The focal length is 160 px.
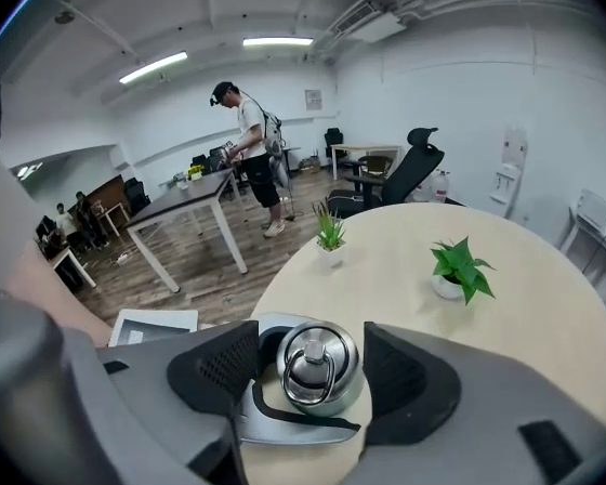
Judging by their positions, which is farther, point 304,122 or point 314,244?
point 304,122

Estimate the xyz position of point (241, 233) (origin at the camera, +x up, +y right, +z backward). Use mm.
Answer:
(117, -780, -2026)

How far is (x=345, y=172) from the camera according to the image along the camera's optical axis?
12.317 feet

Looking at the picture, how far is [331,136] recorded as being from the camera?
378.9cm

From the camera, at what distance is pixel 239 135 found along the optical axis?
3343 mm

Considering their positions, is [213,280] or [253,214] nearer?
[213,280]

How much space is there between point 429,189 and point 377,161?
0.887 meters

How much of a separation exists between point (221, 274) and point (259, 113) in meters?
1.481

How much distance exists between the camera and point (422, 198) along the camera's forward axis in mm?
2081

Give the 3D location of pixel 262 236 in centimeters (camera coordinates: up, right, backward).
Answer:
(7.0, -47.9, -190.2)

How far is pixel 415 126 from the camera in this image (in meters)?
1.977

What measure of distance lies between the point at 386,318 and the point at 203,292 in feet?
4.976

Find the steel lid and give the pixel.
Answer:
[338,355]

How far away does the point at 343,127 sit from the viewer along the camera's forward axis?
3.662 m

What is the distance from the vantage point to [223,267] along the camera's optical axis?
1545 mm

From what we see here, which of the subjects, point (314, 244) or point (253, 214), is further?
point (253, 214)

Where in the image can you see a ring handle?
(310,377)

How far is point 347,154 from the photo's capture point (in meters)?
3.706

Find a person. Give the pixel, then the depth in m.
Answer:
(252,148), 1.335 m

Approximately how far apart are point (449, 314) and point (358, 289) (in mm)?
160
